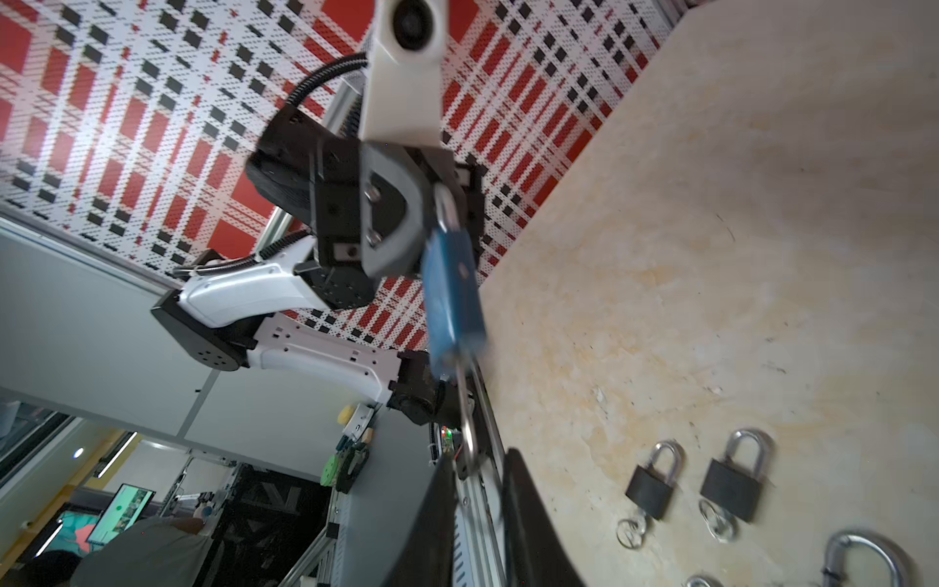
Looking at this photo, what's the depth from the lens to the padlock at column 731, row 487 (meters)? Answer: around 0.241 m
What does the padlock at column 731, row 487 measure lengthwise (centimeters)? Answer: around 6.1 cm
